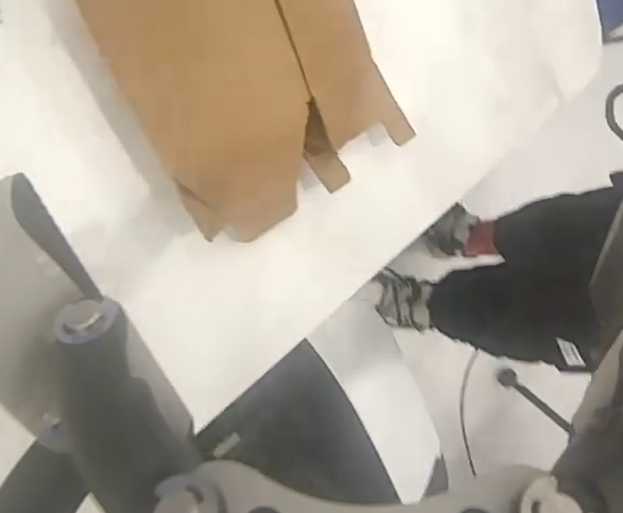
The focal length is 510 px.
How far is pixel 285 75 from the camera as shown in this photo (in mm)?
236

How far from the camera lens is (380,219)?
332 mm

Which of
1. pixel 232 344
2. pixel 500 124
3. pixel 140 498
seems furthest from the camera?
pixel 500 124

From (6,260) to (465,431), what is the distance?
1.67m

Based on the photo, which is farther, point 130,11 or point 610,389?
point 130,11

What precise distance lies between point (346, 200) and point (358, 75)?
7.6 cm

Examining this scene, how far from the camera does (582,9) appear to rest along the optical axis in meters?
0.46

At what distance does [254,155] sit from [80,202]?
76mm

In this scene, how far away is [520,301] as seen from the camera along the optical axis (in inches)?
34.85

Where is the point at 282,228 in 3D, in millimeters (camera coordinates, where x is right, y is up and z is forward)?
(-16, 16, 288)

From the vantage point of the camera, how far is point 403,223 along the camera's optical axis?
1.133 ft

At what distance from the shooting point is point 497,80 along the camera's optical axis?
388 millimetres

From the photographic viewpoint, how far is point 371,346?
82.4cm

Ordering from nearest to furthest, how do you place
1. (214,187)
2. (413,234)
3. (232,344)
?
(214,187) → (232,344) → (413,234)

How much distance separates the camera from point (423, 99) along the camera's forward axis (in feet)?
1.12

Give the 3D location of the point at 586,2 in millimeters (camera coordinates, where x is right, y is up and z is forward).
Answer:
(280, 257, 459)

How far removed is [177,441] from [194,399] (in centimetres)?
20.5

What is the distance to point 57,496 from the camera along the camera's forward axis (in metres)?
0.09

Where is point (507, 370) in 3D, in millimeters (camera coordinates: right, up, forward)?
(629, -368, 1635)

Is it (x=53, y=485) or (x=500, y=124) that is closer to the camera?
(x=53, y=485)

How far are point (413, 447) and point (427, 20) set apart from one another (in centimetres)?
73.6

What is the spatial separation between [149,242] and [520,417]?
1.79 metres

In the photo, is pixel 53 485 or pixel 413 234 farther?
pixel 413 234
